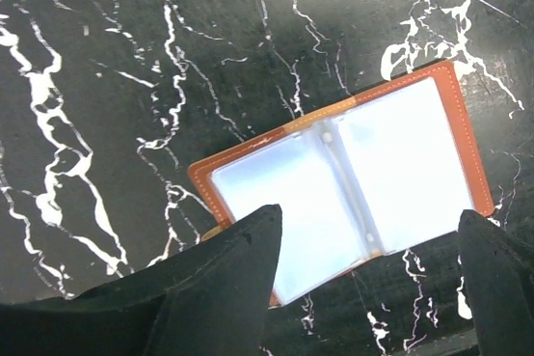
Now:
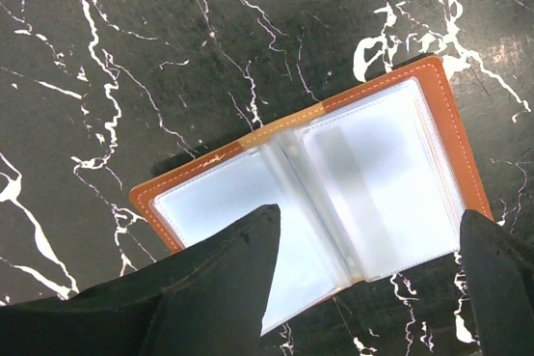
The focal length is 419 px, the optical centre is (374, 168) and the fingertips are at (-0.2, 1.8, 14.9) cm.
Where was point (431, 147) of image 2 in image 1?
[443, 137]
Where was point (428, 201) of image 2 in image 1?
[439, 182]
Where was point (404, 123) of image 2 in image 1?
[421, 115]
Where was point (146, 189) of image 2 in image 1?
[203, 166]
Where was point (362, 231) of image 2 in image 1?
[383, 209]
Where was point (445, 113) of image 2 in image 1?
[455, 108]
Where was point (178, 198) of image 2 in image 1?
[229, 174]
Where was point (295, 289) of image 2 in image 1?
[319, 263]
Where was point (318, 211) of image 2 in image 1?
[346, 190]
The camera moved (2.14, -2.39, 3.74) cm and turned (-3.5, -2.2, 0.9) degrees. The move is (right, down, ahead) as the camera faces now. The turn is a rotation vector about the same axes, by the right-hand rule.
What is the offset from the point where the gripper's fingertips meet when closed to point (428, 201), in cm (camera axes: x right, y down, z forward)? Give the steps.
Match in image 1: (439, 182)
Lens distortion: small
With the camera's turn undone = (439, 182) rotated by (3.5, 2.2, -0.9) degrees = (456, 155)
Disparity in y = 155 - 201 = -46 px
Pixels from centre = 155 - 168 = -13 px
Depth = (focal length × move down - pixels from centre × move ahead) / disparity = (419 × (-2.39) - (-13) × 3.74) / (-46) = (-1001.41 - (-48.62)) / (-46) = -952.79 / (-46) = 20.7 cm
Right of the camera = (x - centre x) × depth / focal length = (428 - 374) × 20.7 / 419 = 2.7 cm
Down from the camera = (y - centre y) × depth / focal length = (201 - 168) × 20.7 / 419 = 1.6 cm
Offset = (right, down, depth) - fingertips = (2.7, 1.6, 20.7) - (-0.2, 1.8, 14.9) = (2.9, -0.2, 5.8) cm
Would closing now pinch that exact spot? no
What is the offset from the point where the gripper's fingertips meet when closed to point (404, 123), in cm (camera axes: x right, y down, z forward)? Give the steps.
Match in image 1: (421, 115)
Lens distortion: small
With the camera's turn undone = (421, 115) rotated by (3.5, 2.2, -0.9) degrees = (437, 88)
Disparity in y = 88 - 123 = -35 px
Pixels from centre = 88 - 168 = -80 px
Depth = (focal length × move down - pixels from centre × move ahead) / disparity = (419 × (-2.39) - (-80) × 3.74) / (-35) = (-1001.41 - (-299.2)) / (-35) = -702.21 / (-35) = 20.1 cm
Right of the camera = (x - centre x) × depth / focal length = (404 - 374) × 20.1 / 419 = 1.4 cm
Down from the camera = (y - centre y) × depth / focal length = (123 - 168) × 20.1 / 419 = -2.2 cm
Offset = (right, down, depth) - fingertips = (1.4, -2.2, 20.1) - (-0.2, 1.8, 14.9) = (1.6, -4.0, 5.2) cm
Would closing now pinch that exact spot? no
